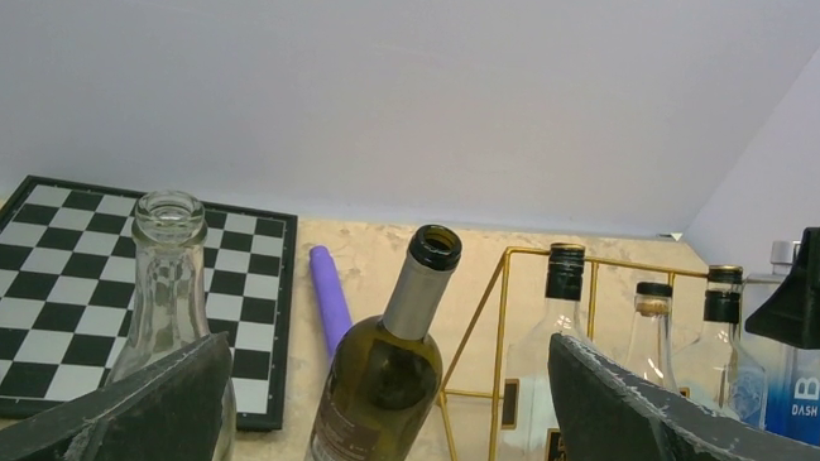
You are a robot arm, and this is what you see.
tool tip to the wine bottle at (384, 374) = 7 in
